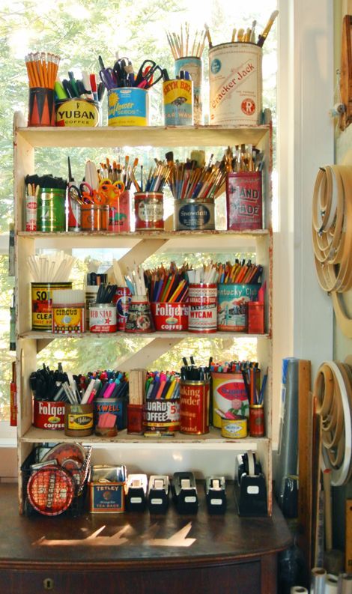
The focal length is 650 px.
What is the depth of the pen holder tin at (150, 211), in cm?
195.8
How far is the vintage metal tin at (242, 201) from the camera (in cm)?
193.8
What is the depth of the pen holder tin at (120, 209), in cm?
196.1
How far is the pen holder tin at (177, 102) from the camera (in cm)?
192.4
